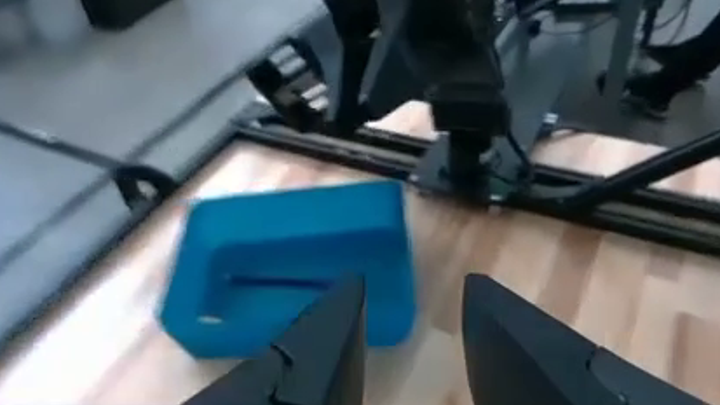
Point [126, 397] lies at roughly 562 millimetres from the camera.
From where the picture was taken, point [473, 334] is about 96 millimetres away.
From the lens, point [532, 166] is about 708 millimetres away.
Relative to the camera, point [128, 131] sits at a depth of 2621 millimetres.
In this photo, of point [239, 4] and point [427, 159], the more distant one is point [239, 4].
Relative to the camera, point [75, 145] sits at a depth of 2595 millimetres.
